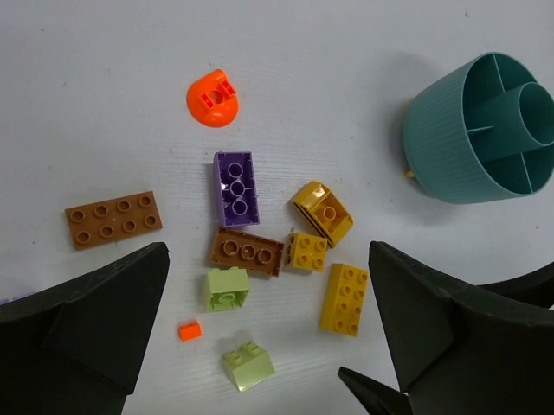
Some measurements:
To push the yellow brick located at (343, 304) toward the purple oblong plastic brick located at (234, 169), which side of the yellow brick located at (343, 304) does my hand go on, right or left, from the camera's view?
right
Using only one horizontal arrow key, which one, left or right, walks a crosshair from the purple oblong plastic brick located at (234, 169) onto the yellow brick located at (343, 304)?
right
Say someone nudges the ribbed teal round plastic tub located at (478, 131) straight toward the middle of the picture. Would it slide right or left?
left
